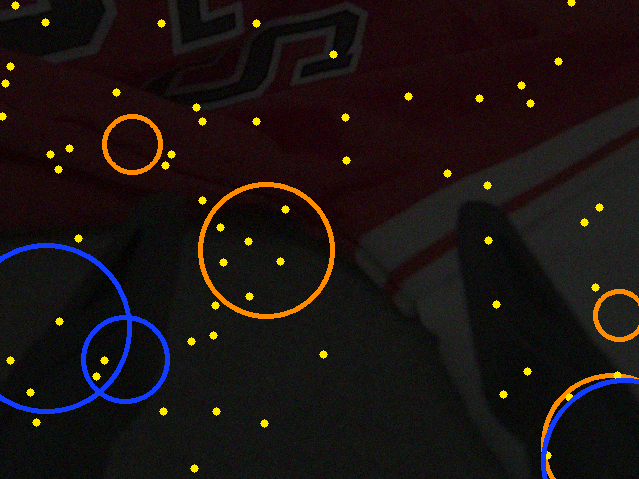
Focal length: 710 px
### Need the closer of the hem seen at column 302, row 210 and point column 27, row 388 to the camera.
Point column 27, row 388

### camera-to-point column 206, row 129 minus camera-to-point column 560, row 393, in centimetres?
Around 8.5 centimeters

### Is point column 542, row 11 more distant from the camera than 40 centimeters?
Nope

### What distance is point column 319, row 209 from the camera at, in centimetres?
Around 16.1 centimeters

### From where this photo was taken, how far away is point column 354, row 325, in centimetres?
Around 15.4 centimeters

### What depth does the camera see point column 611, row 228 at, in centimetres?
Around 16.3 centimeters

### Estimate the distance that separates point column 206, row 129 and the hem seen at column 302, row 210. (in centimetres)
Around 2.9 centimeters

